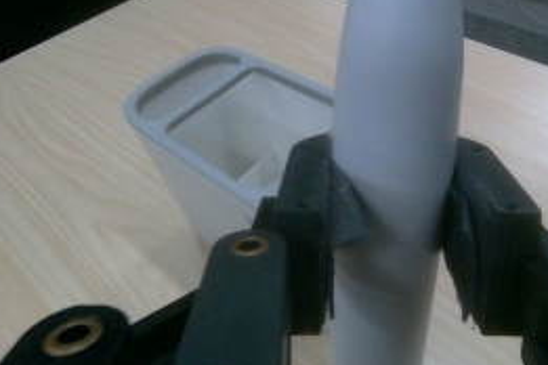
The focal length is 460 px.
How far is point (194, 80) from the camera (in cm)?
27.4
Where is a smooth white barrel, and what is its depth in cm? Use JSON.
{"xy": [397, 87], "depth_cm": 7.9}
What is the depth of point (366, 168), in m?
0.086
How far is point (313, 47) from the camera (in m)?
0.474
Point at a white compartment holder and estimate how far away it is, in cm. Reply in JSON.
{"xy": [221, 114], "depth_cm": 26.9}
